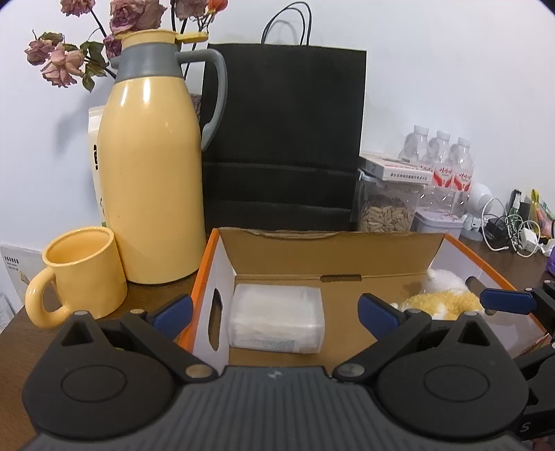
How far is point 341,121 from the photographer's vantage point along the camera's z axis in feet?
1.171

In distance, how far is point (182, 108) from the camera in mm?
260

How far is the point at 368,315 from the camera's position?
12.3 centimetres

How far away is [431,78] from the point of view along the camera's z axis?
1.352ft

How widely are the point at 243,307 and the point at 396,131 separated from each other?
463 mm

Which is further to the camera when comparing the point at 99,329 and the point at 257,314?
the point at 257,314

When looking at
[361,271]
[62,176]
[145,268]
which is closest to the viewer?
[145,268]

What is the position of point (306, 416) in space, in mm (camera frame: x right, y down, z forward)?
(6, 38, 44)

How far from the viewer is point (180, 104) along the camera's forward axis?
0.255 metres

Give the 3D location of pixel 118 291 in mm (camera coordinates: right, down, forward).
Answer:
(-180, 69, 252)

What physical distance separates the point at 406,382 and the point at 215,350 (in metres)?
0.166

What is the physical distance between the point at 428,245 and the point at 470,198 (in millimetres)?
292

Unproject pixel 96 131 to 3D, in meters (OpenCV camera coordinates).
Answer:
(-0.263, -0.147, 0.293)

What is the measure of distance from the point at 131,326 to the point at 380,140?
0.529 metres

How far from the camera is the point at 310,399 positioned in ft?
0.159

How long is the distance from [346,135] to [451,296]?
0.888 ft

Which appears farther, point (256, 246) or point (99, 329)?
point (256, 246)

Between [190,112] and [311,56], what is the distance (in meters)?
0.204

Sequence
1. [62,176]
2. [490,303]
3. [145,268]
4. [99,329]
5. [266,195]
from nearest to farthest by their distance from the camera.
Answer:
[99,329], [490,303], [145,268], [266,195], [62,176]

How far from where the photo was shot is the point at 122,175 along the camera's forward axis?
0.242 metres

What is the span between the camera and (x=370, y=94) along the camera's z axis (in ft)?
1.439

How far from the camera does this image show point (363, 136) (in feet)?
1.560

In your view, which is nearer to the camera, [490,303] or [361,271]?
[490,303]
